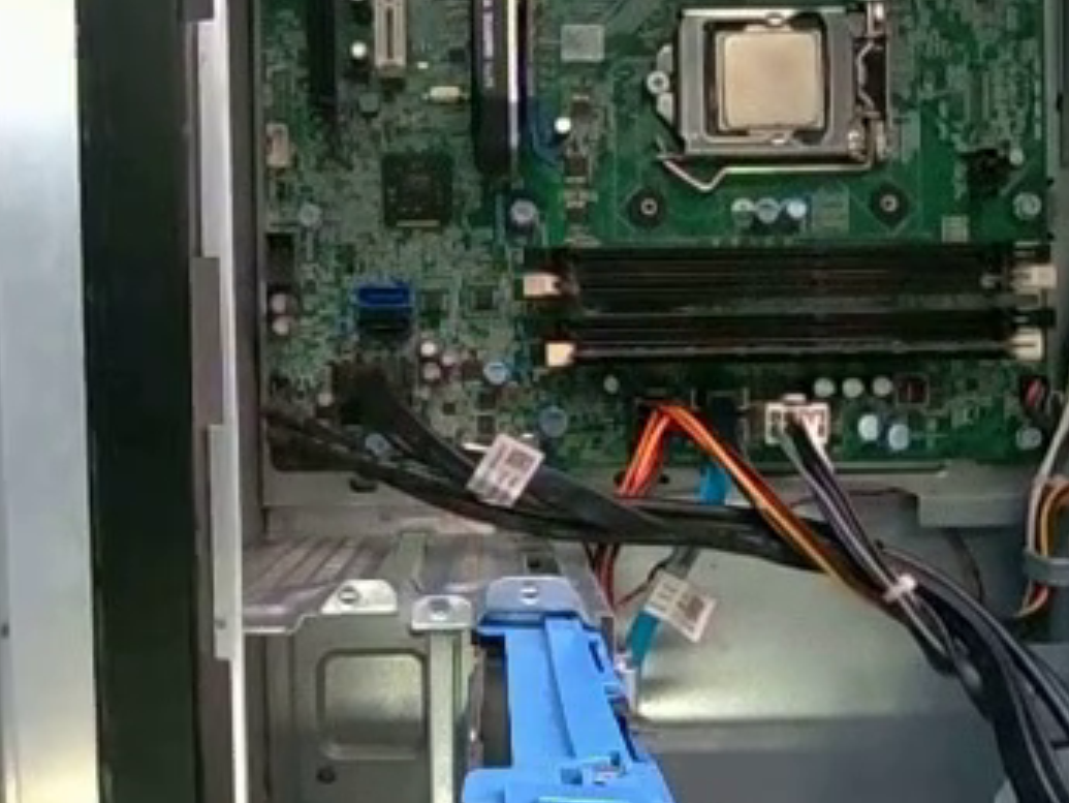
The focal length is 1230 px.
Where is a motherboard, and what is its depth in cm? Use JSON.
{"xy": [652, 10], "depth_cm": 37.7}
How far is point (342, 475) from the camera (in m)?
0.39
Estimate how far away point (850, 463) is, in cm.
38.6
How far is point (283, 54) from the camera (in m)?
0.38
